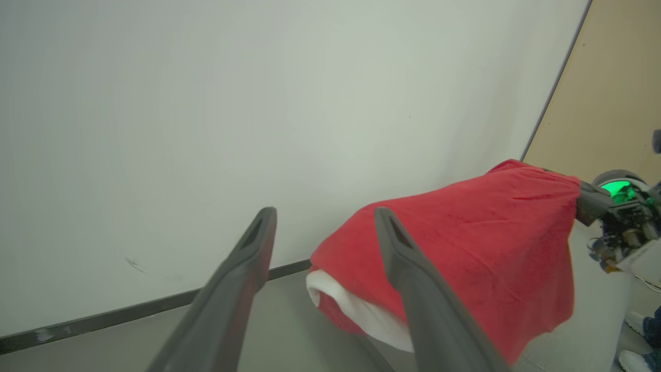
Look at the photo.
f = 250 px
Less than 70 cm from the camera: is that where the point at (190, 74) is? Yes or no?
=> yes
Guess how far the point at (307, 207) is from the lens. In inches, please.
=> 31.6
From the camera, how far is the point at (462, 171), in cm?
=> 127.9
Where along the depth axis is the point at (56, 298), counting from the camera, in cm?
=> 50.3
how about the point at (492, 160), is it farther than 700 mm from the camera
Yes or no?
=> yes
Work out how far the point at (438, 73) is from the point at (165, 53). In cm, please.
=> 84.4
